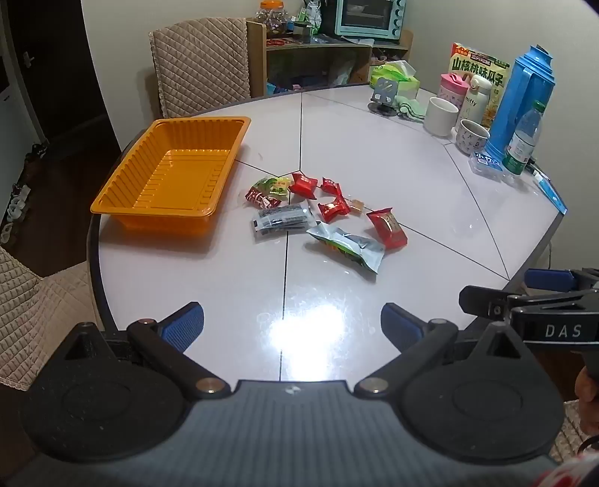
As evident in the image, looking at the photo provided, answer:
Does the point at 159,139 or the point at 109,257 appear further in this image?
the point at 159,139

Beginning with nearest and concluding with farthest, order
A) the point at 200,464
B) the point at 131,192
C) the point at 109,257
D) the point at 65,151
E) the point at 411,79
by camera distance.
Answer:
the point at 200,464, the point at 109,257, the point at 131,192, the point at 411,79, the point at 65,151

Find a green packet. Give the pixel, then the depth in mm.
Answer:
(268, 182), 452 mm

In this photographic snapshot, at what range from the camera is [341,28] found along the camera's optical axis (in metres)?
1.10

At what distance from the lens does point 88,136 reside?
2.00 metres

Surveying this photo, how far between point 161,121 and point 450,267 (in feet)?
2.02

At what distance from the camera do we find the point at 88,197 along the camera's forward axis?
151.0 cm

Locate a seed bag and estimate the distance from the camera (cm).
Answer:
(476, 63), 59.1 cm

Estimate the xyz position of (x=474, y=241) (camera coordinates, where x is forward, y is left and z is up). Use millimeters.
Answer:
(421, -325, -8)

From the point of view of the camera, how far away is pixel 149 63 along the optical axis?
107.2cm

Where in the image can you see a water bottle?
(524,138)

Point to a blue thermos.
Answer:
(524, 97)

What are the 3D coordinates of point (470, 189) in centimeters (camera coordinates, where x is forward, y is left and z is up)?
(51.1, -38.6, 10.3)

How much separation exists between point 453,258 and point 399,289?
0.404 feet

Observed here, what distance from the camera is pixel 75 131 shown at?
2078 millimetres

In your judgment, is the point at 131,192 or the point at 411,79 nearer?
the point at 131,192

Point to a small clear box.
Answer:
(486, 164)

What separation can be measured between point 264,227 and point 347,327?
17.8cm

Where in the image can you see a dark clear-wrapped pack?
[282, 219]

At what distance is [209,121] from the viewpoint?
509mm

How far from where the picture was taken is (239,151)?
1.797 feet

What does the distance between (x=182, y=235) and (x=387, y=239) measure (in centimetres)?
30.9

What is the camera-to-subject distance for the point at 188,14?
956 mm
